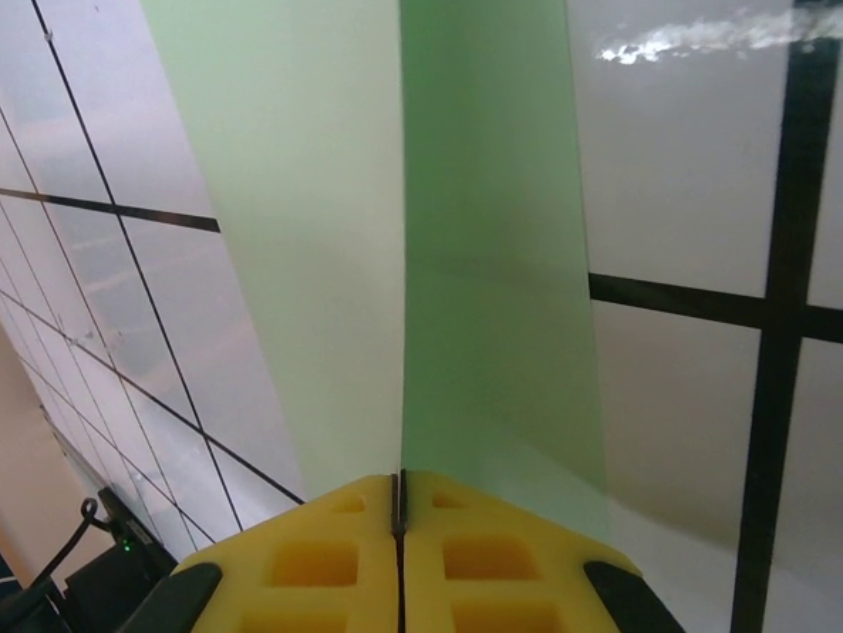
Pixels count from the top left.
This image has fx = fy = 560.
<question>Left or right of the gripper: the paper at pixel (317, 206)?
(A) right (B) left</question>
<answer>(B) left</answer>
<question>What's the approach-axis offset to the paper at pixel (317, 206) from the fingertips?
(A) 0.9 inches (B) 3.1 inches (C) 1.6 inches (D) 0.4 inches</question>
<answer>(C) 1.6 inches</answer>
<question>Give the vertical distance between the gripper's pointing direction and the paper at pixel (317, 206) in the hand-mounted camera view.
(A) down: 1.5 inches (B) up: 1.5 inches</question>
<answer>(B) up: 1.5 inches</answer>
